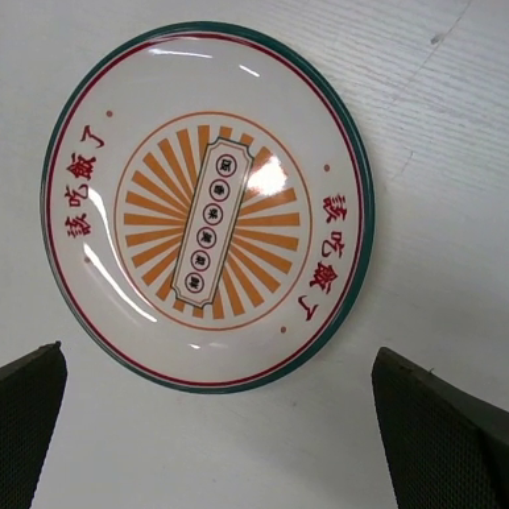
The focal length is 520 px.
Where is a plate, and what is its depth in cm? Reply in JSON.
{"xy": [207, 187], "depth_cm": 28.1}
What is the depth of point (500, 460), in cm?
7.7
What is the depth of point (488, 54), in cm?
23.5
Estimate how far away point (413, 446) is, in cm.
11.5
